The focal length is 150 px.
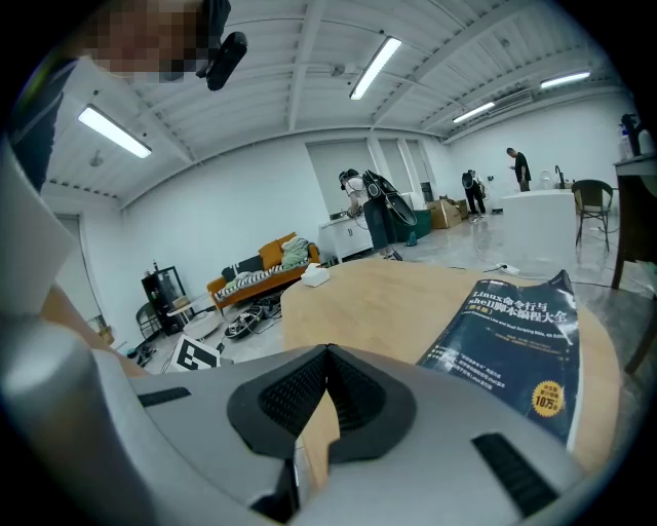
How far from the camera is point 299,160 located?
8.344ft

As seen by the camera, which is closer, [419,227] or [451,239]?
[451,239]

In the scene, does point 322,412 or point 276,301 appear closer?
point 322,412

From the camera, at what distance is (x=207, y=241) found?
2.301 metres

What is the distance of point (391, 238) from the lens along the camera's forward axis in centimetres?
179.7

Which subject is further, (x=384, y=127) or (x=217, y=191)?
(x=384, y=127)

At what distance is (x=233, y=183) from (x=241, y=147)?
727mm

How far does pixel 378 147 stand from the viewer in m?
2.988

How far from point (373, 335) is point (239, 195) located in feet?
9.746

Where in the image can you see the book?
(510, 354)

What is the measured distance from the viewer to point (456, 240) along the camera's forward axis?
2009 millimetres

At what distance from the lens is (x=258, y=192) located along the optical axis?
2.433 m

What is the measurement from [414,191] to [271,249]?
3762mm

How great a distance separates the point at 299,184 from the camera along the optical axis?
2614 mm

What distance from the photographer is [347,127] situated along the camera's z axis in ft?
8.698

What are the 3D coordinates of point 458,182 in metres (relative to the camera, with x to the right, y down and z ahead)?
(4.242, -2.806, 3.840)

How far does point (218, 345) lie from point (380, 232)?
2052mm

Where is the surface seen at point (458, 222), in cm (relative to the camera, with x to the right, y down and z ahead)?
(320.5, -112.9, 311.8)
